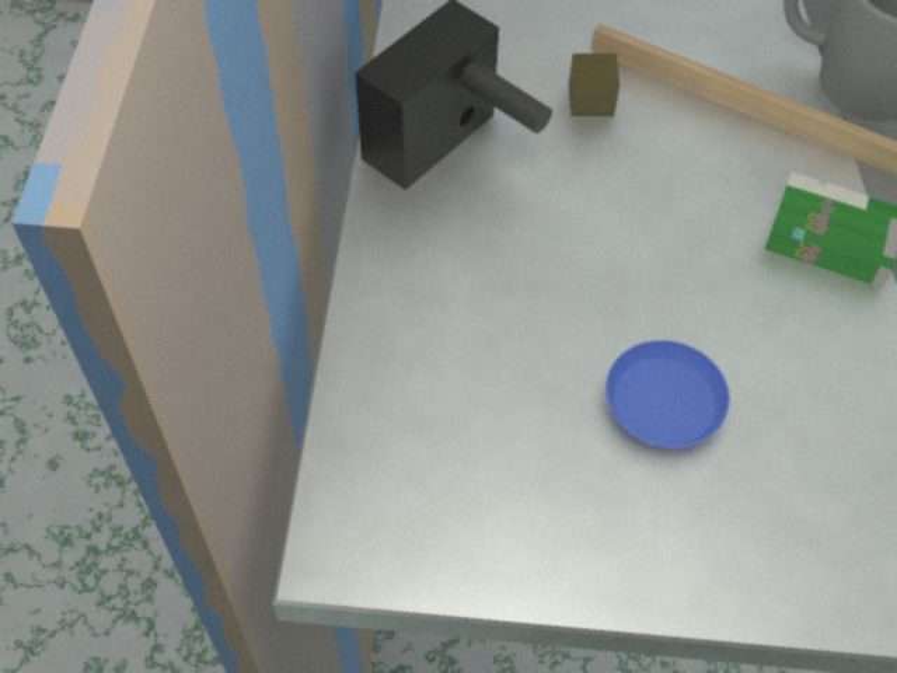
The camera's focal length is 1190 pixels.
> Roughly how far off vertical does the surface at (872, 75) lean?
3°
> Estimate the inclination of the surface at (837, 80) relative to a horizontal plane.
84°
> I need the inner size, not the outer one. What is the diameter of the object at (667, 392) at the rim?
68 mm
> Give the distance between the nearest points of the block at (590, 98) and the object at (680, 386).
188 mm
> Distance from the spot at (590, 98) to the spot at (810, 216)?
163 mm
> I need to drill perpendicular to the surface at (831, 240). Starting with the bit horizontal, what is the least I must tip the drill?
75°
